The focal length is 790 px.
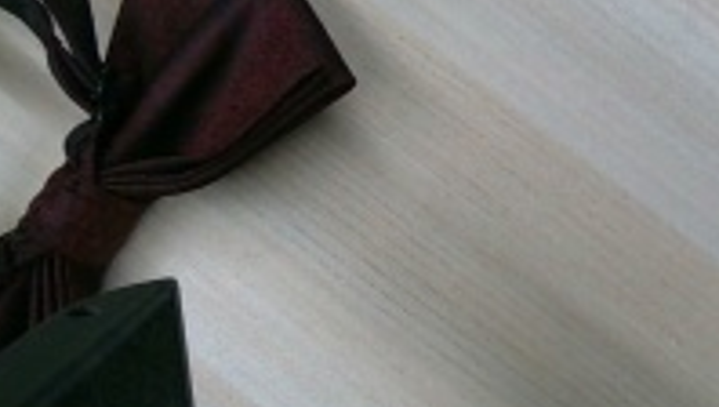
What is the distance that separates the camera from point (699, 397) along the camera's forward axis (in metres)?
0.147

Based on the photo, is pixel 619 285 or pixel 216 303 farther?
pixel 216 303

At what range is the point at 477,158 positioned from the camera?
0.165 m

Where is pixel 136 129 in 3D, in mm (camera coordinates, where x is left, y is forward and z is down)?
(41, 159, -14)

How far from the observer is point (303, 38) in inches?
5.98

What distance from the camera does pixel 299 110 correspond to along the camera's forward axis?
155 mm

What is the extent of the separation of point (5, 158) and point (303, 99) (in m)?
0.077

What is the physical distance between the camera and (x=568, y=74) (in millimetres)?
162

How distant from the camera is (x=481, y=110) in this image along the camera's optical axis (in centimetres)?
16.6

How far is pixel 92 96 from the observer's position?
0.166m

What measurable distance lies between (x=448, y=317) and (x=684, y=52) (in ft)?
0.242

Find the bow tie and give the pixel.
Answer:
(78,132)

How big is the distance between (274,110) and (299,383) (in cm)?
5.7

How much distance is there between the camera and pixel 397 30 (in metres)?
0.172

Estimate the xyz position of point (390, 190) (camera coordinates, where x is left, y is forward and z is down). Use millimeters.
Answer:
(-7, 168, -3)

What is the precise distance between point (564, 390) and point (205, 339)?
7.7 centimetres
